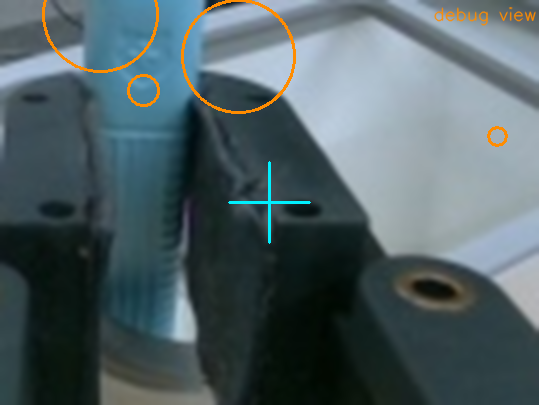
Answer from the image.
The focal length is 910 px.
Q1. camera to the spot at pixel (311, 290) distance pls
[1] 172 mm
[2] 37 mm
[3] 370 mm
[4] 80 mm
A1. 4

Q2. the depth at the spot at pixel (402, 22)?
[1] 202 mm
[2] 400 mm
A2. 1

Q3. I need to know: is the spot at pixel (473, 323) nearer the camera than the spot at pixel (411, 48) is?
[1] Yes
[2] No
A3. 1

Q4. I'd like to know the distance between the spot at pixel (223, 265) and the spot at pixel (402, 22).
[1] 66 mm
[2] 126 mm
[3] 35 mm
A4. 2

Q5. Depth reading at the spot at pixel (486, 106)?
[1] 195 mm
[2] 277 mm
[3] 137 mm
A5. 1

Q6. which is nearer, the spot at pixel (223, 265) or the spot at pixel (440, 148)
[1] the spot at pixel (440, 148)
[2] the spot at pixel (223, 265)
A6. 2

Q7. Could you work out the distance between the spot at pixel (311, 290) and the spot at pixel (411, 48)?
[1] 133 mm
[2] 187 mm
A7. 1

